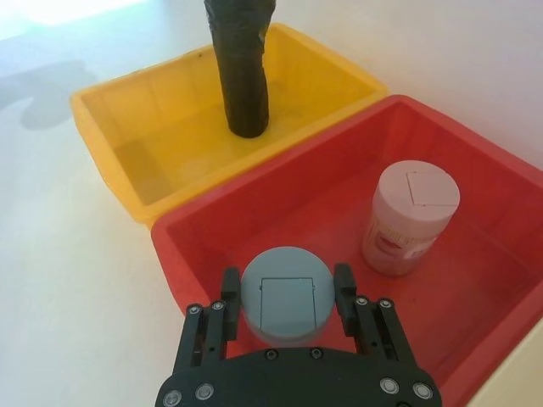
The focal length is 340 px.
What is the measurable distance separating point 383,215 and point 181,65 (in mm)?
262

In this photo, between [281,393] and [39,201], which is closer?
[281,393]

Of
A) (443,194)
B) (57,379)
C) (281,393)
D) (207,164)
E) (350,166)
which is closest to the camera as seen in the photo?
(281,393)

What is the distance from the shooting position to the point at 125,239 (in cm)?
29.3

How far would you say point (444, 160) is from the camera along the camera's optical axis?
0.886ft

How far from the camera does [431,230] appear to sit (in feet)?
0.652

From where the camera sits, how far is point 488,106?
0.285 metres

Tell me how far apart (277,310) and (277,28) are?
12.80 inches

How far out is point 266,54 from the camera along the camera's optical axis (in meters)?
0.389

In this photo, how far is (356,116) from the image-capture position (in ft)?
0.898

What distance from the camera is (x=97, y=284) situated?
273 millimetres

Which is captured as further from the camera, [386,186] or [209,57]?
[209,57]

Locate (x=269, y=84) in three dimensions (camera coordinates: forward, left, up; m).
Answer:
(0.409, 0.000, 0.147)

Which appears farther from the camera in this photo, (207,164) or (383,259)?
(207,164)

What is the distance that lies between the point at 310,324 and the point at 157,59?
452 millimetres

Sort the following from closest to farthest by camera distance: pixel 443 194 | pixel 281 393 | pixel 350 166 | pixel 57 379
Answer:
pixel 281 393
pixel 443 194
pixel 57 379
pixel 350 166

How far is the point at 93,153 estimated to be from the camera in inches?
10.63

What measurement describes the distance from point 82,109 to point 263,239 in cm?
20.0

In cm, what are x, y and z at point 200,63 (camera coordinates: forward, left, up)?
(35.7, 7.3, 15.1)

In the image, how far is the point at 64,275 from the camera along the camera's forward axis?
281mm

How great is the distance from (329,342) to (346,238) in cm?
8.5

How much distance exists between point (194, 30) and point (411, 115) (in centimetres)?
39.6

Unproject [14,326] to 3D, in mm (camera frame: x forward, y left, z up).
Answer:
(260, 199, -97)
